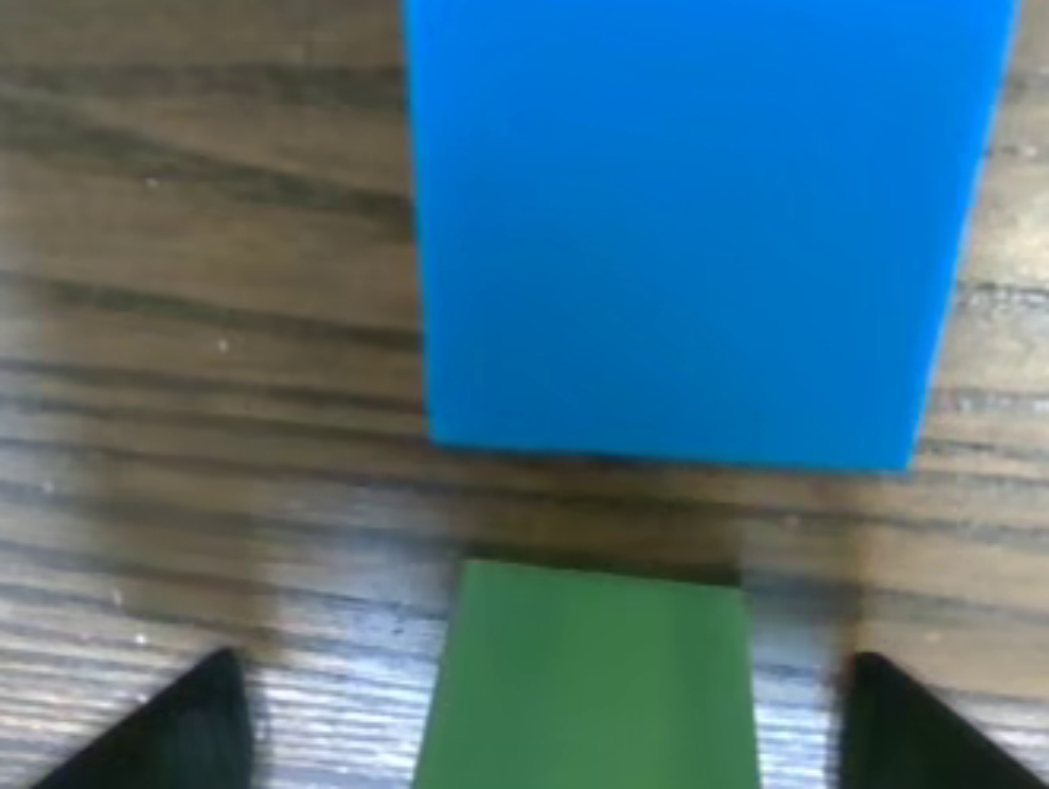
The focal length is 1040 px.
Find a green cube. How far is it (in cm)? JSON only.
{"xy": [592, 736], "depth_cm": 8.1}
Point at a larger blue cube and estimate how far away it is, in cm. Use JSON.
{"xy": [694, 163], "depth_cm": 4.8}
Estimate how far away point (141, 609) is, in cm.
10.4
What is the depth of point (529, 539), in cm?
9.5
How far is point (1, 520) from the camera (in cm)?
9.9
